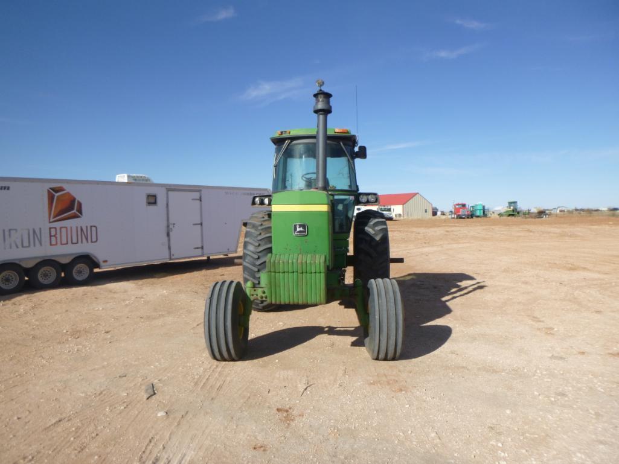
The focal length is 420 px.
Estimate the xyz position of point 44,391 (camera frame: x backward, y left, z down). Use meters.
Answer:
(-4.27, 2.71, 1.63)

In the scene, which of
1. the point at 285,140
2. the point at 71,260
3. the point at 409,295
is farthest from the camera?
the point at 71,260

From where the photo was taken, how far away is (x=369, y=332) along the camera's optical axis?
16.4 feet

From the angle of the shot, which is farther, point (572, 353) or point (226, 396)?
point (572, 353)

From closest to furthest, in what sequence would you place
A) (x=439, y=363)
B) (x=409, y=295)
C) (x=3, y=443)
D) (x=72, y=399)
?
(x=3, y=443) → (x=72, y=399) → (x=439, y=363) → (x=409, y=295)

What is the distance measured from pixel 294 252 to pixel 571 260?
11.8 meters

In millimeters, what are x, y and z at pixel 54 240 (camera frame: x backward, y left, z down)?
(-10320, 6330, 209)

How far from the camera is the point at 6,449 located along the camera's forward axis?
10.6 feet

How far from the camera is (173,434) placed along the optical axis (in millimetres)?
3418

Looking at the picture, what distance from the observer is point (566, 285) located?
30.4 ft

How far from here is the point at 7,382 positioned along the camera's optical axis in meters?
4.52

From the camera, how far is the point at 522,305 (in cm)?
770

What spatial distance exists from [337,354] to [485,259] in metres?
10.9

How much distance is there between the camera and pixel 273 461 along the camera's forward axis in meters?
3.05

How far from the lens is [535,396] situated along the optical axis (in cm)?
399

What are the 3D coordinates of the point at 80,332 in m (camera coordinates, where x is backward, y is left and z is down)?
(-6.39, 3.52, 1.55)

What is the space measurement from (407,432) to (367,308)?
1908 mm

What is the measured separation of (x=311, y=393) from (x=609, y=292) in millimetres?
7482

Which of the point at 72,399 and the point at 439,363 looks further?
the point at 439,363

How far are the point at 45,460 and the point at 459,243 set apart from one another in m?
20.1

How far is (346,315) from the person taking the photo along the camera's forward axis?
7.15 metres

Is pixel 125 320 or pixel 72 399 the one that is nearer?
pixel 72 399

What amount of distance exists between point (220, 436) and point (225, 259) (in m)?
12.9
